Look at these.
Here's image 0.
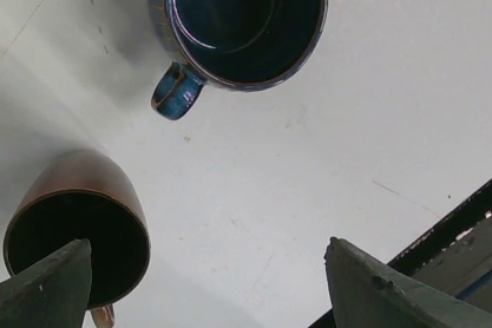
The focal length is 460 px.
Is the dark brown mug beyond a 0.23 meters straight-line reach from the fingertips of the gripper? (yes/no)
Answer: no
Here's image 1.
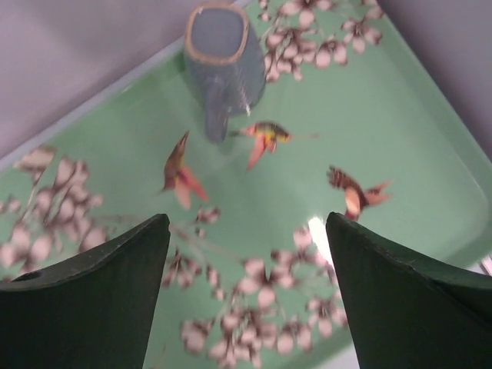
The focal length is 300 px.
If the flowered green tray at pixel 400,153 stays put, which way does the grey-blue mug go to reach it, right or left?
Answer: right
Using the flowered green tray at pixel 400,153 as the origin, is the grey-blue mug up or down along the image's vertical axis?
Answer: up
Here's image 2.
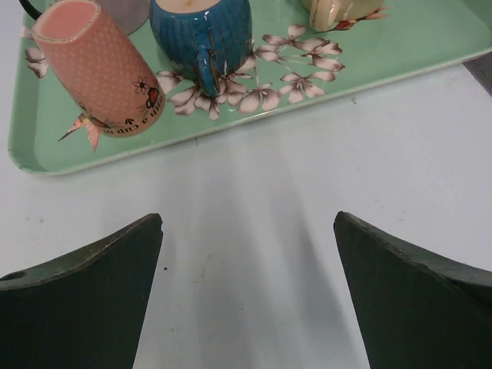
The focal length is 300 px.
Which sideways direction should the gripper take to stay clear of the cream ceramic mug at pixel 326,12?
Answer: left
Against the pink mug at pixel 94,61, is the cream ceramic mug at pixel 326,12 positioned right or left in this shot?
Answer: right
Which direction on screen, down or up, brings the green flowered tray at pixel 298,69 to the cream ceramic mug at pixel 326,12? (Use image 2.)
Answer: up
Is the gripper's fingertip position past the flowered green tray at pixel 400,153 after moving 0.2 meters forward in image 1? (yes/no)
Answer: yes
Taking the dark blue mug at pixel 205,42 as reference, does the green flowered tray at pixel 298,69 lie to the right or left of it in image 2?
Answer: right
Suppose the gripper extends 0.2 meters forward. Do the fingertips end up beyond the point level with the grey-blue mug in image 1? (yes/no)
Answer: yes
